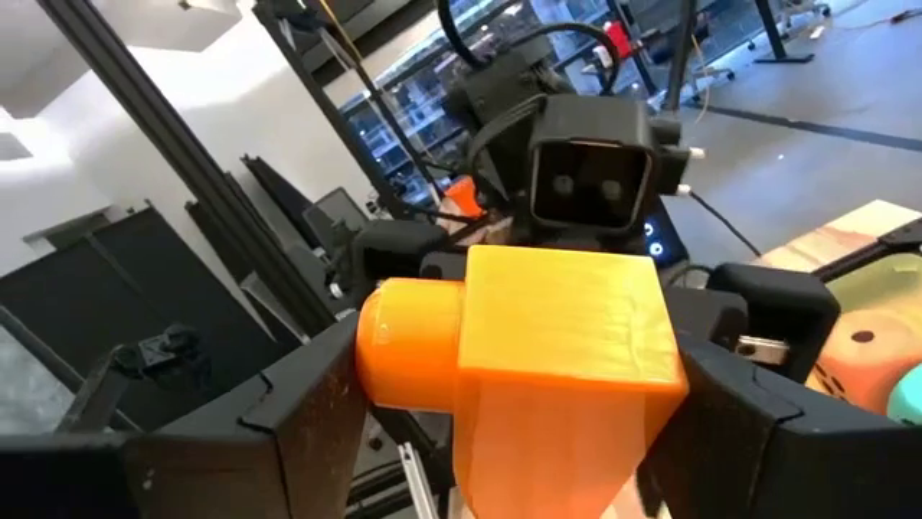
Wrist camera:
From the fingertips, the distance to the orange block at <533, 351> comes to 31 millimeters.
